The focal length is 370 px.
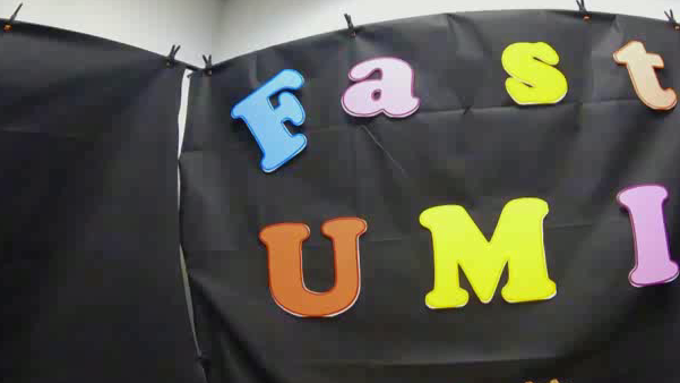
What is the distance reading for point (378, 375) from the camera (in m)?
0.756

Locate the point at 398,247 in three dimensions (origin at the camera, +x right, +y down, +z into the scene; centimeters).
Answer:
(14.2, 15.3, 85.7)

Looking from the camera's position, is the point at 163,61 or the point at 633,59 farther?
the point at 163,61

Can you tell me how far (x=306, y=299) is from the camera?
877 mm

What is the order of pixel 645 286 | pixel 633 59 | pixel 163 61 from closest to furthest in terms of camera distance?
pixel 645 286, pixel 633 59, pixel 163 61

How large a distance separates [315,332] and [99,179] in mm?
771

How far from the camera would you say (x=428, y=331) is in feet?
2.506

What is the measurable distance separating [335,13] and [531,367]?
1455mm

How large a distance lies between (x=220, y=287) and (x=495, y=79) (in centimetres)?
101.5

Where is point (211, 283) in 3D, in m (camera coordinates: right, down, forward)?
(-0.380, 0.291, 0.972)

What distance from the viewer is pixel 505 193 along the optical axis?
80.8 cm

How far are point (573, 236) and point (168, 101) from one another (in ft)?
4.227

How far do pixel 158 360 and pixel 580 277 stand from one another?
117.6 cm

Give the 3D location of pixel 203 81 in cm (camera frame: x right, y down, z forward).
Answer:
(-51.2, -48.2, 123.6)

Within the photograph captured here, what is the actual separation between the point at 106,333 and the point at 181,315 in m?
0.269

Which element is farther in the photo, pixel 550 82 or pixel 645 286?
pixel 550 82

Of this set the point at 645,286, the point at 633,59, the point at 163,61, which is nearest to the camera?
the point at 645,286

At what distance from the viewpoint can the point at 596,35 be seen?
0.816 meters

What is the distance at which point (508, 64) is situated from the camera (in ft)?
2.938

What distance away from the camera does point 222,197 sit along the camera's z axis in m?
1.070

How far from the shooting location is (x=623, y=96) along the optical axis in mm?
747

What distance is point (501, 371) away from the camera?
66.8cm

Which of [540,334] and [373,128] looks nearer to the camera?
[540,334]
